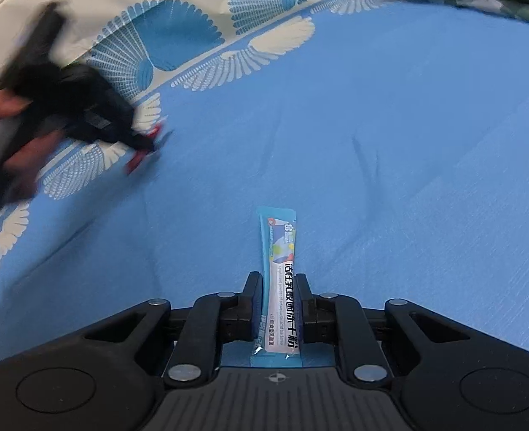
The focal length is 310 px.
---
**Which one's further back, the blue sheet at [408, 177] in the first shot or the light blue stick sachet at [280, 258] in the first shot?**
the blue sheet

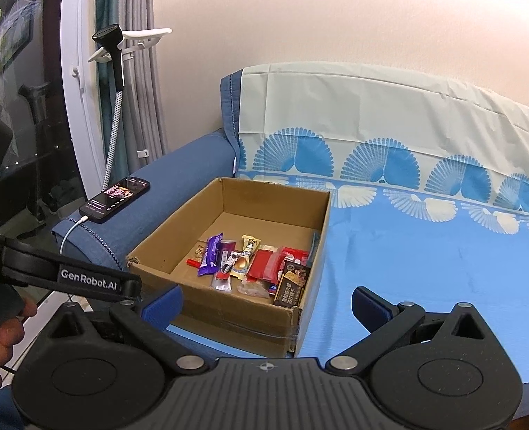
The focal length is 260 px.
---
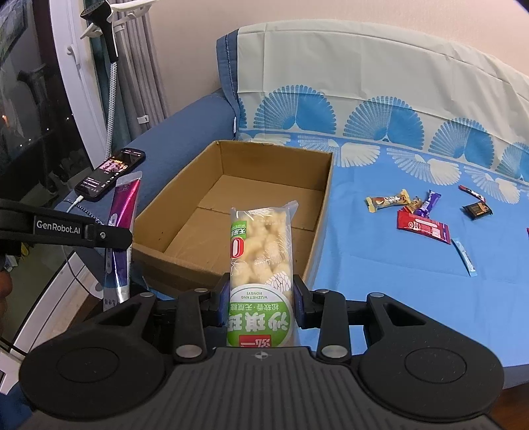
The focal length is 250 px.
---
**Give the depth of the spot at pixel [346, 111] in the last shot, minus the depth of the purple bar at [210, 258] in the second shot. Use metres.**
0.203 metres

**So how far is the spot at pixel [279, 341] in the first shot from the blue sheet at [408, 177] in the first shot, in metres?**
about 0.129 metres

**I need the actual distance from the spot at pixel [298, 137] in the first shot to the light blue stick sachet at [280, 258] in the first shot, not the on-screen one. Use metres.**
about 0.137 metres

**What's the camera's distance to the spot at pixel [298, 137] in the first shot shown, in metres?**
about 0.262 metres

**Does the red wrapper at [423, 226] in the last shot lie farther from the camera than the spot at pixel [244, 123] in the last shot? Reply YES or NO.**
NO

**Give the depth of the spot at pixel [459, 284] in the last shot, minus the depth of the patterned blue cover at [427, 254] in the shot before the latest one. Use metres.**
-0.187 metres

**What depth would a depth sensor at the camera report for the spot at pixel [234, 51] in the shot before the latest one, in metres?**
about 0.930 metres

